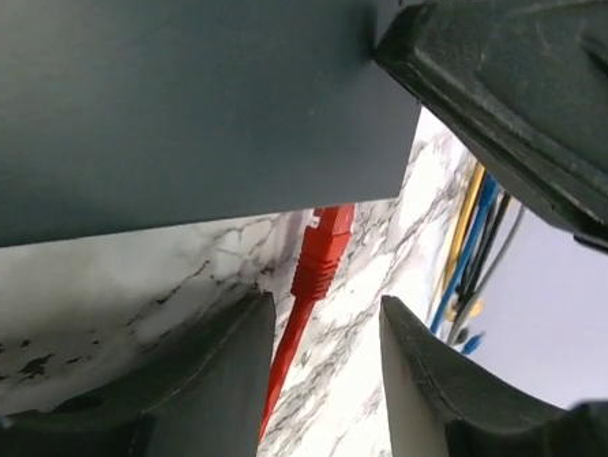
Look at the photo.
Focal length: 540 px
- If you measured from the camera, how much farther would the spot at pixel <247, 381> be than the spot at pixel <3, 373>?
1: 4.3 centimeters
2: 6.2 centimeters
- 1: 4.3 centimeters
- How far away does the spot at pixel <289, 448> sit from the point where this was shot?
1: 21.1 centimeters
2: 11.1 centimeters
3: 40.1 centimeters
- 1: 21.1 centimeters
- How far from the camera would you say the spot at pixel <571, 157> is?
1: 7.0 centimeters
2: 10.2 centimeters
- 2: 10.2 centimeters
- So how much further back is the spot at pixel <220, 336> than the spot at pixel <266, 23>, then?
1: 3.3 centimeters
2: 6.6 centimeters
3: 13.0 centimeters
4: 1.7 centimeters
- 1: 3.3 centimeters
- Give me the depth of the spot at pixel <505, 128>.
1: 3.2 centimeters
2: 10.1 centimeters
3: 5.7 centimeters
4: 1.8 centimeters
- 2: 10.1 centimeters
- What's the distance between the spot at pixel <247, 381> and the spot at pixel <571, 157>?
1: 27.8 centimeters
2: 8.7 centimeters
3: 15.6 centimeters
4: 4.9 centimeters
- 2: 8.7 centimeters
